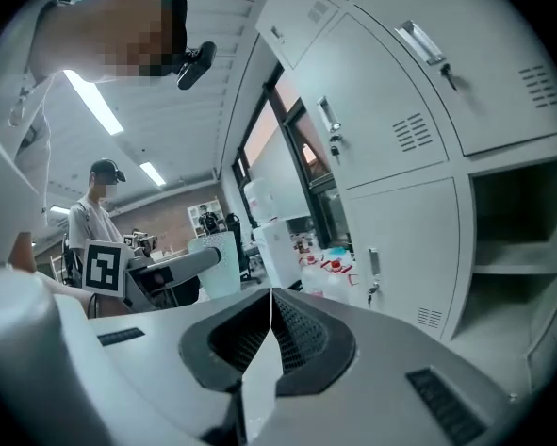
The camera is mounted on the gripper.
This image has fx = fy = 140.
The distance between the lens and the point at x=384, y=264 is 0.342 m.
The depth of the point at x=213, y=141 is 2.687 m.
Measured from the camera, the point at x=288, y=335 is 0.081 m away.
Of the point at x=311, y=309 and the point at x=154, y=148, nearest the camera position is the point at x=311, y=309.
